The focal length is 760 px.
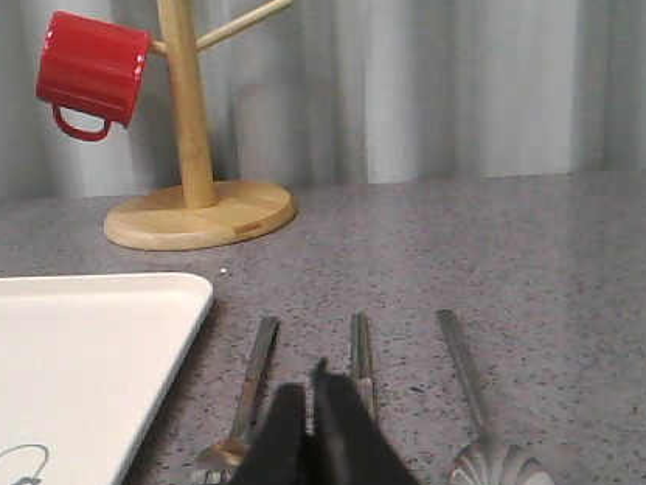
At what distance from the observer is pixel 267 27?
63.7cm

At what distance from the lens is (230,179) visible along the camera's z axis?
0.699m

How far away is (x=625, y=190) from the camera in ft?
1.986

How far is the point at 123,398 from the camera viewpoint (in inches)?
13.68

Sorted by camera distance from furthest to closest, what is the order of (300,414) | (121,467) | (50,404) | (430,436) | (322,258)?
(322,258), (50,404), (430,436), (121,467), (300,414)

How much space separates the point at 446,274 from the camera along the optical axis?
467mm

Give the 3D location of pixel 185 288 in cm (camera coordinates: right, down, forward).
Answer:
(-8.1, 2.7, 45.0)

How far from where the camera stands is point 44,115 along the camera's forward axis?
2.277 feet

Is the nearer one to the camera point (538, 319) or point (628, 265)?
point (538, 319)

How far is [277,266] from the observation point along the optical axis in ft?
1.634

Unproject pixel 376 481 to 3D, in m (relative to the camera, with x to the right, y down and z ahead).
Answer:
(0.006, 0.026, 0.084)

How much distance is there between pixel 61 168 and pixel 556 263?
0.458 m

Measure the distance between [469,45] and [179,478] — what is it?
468 mm

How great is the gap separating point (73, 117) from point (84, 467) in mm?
380

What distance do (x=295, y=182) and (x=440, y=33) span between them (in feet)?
0.582

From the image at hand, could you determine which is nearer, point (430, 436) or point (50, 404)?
point (430, 436)

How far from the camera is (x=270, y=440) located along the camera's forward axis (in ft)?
0.307

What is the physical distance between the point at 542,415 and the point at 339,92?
1.346ft

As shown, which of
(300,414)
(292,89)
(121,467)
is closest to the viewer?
(300,414)

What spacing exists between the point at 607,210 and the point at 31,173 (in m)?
0.502

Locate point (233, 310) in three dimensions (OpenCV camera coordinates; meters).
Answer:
(-0.051, 0.039, 0.436)

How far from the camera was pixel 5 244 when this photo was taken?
57.2 cm

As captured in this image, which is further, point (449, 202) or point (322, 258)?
point (449, 202)
